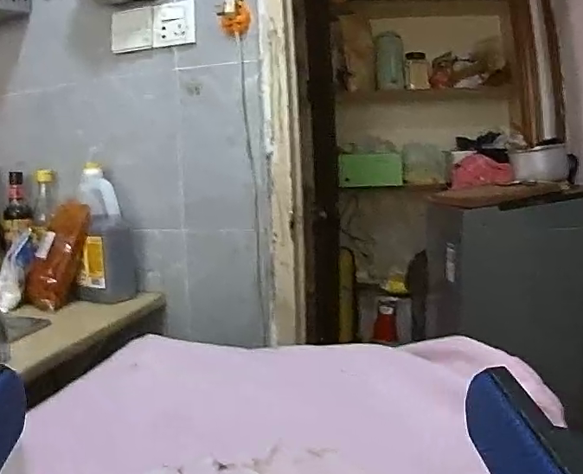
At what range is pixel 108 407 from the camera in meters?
0.486

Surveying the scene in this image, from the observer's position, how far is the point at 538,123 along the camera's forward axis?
192.6 centimetres

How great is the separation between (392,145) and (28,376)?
1851mm

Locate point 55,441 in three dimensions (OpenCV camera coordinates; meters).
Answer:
(-0.205, 0.185, 0.415)

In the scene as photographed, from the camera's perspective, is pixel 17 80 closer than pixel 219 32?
No

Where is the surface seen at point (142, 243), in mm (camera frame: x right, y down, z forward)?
(-282, 13, 983)

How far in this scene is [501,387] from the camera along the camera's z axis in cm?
10.3

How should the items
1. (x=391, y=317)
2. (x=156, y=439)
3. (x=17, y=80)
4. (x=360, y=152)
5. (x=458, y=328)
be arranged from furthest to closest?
(x=360, y=152) > (x=391, y=317) > (x=458, y=328) > (x=17, y=80) > (x=156, y=439)

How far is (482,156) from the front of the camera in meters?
1.893

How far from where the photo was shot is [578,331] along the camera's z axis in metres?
1.207

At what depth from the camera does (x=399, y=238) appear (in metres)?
2.212

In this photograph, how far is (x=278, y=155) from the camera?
0.928 metres

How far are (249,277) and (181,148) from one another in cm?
26.6

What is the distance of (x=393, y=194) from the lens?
7.177 feet

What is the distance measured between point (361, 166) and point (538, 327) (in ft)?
3.414

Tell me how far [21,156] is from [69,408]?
725mm

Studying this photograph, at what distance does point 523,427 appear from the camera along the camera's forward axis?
90 mm

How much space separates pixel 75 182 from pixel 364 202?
1430 mm

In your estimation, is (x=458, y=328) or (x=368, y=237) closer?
(x=458, y=328)

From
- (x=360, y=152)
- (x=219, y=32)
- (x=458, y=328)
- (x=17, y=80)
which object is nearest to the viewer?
(x=219, y=32)

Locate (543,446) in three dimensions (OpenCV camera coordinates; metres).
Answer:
(0.046, 0.038, 0.083)

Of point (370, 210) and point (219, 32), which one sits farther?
point (370, 210)

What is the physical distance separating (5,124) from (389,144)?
156.9 cm
